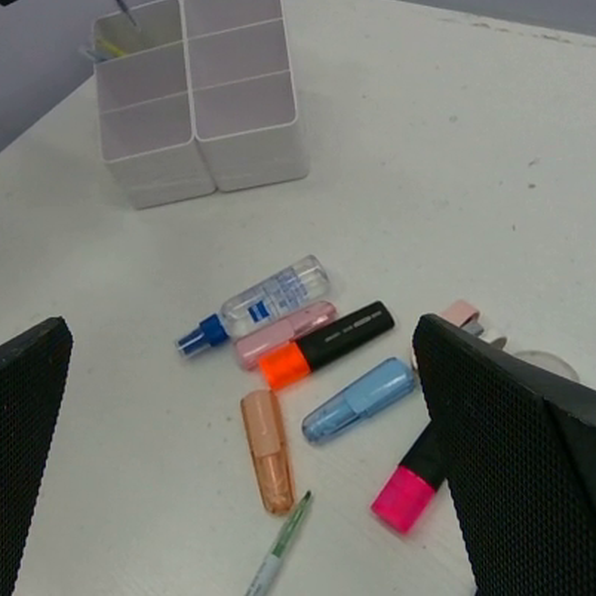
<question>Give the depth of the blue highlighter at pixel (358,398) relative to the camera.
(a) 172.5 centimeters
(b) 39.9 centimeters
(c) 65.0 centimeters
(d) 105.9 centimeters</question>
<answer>b</answer>
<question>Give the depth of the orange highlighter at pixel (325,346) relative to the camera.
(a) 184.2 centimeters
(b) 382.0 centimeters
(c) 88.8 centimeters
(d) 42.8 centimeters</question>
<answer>d</answer>
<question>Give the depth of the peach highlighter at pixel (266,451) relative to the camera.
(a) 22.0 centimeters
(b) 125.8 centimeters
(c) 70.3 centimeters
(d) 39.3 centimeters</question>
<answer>d</answer>
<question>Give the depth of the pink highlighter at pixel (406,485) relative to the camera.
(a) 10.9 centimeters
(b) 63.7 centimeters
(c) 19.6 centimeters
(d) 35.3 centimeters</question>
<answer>d</answer>
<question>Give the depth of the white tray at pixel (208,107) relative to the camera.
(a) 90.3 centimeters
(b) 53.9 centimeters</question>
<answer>b</answer>
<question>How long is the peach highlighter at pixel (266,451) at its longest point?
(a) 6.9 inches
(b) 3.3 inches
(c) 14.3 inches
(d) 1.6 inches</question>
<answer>b</answer>
